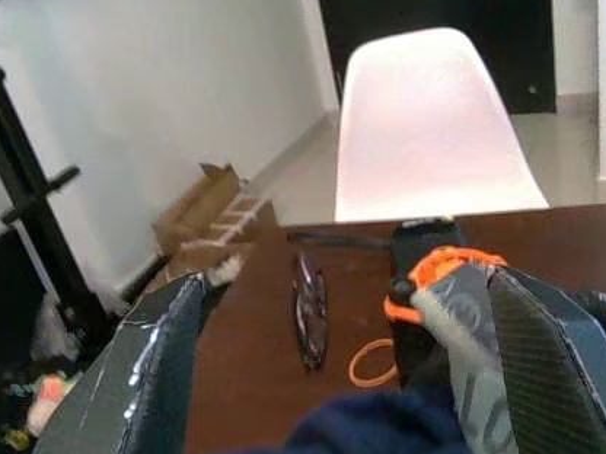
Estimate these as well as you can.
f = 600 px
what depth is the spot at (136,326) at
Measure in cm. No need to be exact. 9 centimetres
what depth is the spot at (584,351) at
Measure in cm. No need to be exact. 8 centimetres
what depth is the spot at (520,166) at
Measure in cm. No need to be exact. 112 centimetres
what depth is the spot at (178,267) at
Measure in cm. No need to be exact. 193 centimetres
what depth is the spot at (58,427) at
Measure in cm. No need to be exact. 7 centimetres
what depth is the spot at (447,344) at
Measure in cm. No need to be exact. 24 centimetres
